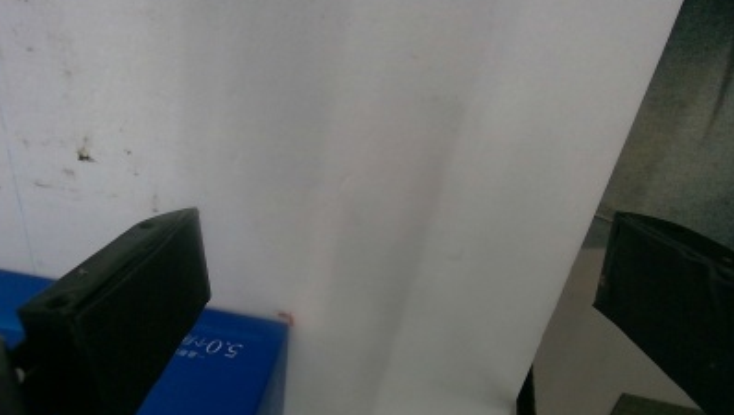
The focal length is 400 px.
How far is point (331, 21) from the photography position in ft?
0.56

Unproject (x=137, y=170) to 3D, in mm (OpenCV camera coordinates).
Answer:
(-117, -19, 202)

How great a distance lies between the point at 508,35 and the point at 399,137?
0.205ft

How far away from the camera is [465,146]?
188 millimetres

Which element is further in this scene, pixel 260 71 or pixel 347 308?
pixel 347 308

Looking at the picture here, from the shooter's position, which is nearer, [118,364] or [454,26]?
[118,364]

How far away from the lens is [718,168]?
280mm

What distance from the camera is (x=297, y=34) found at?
174 mm

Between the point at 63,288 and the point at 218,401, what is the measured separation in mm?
143

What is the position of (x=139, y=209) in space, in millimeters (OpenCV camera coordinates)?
(-121, 1, 210)

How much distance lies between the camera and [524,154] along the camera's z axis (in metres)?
0.19

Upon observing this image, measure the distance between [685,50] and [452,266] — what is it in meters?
0.24

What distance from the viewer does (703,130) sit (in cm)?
27.8

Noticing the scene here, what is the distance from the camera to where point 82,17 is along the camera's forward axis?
0.578 ft

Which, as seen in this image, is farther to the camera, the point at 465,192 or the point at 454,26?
the point at 465,192

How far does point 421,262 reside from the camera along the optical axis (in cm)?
21.3

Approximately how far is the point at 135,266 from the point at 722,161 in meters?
0.36
